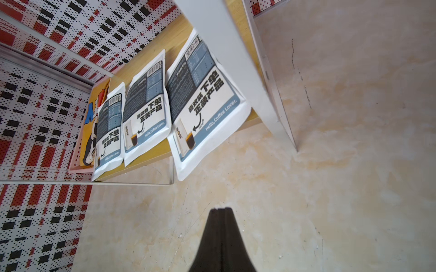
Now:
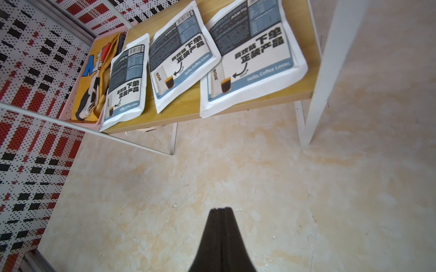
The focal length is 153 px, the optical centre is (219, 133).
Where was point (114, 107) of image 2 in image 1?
[101, 157]
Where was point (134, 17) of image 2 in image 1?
[122, 60]
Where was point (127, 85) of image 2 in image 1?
[109, 135]
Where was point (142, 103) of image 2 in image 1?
[122, 152]
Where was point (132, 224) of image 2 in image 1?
[144, 260]
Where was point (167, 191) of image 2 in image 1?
[172, 221]
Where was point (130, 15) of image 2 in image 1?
[118, 60]
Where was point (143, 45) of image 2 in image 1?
[120, 94]
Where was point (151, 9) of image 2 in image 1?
[135, 50]
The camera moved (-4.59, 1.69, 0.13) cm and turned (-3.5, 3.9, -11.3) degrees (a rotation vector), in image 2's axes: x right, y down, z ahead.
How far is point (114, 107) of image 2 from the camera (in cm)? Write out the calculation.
Same point in image 1: (101, 157)
Lens distortion: small
With the camera's turn undone = (101, 157) rotated by (3.5, -3.9, 11.3) degrees = (82, 123)
Disparity in x = 82 − 114 = -32 px
Pixels from centre = 82 − 219 = -137 px
Depth = (focal length × move right − pixels from centre × move ahead) / disparity = (153 × (-4.59) − (-137) × 0.13) / (-32) = (-702.27 − (-17.81)) / (-32) = -684.46 / (-32) = 21.4 cm
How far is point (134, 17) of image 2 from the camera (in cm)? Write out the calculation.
Same point in image 1: (122, 60)
Lens distortion: small, but non-square pixels can throw off triangulation
Depth ≈ 52.3 cm
